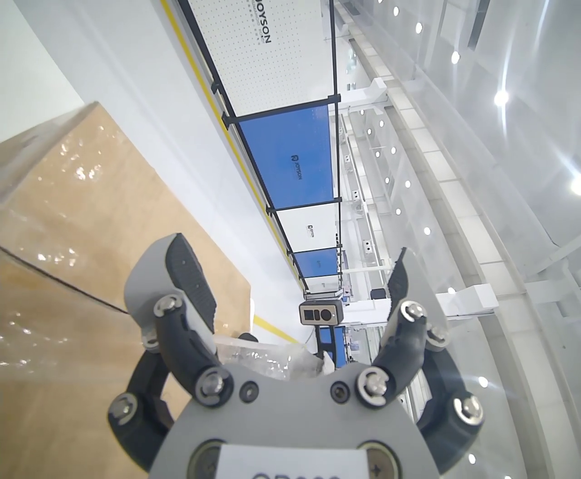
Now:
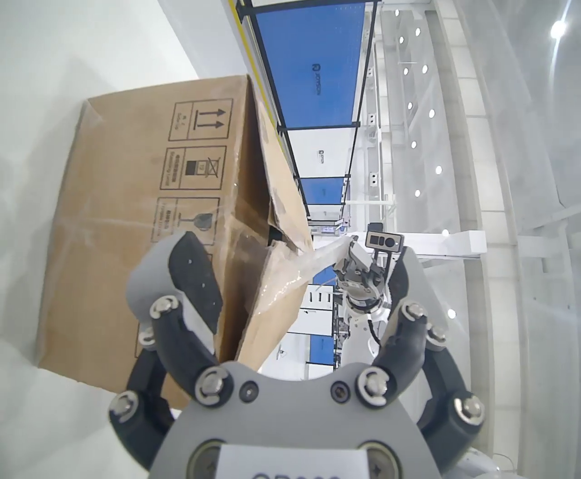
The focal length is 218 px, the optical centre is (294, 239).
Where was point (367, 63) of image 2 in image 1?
[341, 151]
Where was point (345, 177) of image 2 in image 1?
[337, 247]
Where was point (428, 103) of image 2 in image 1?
[402, 176]
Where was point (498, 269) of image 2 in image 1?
[517, 322]
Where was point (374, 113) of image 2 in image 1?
[356, 189]
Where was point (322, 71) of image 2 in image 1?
[300, 160]
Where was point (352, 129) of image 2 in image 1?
[335, 204]
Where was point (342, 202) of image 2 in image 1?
[339, 272]
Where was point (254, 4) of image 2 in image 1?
[237, 115]
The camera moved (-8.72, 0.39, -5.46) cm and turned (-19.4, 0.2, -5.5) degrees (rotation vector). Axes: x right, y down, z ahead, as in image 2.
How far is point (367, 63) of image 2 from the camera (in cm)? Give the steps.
Same point in image 1: (341, 151)
Lens distortion: too large to triangulate
Depth ≈ 198.9 cm
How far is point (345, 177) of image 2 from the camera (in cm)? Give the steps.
Same point in image 1: (337, 247)
Lens distortion: small
Without the rotation = (337, 247) rotated by (19.4, -0.2, 5.5) degrees = (341, 176)
Disparity in x = 341 − 345 = -4 px, too small to triangulate
Depth ≈ 385.9 cm
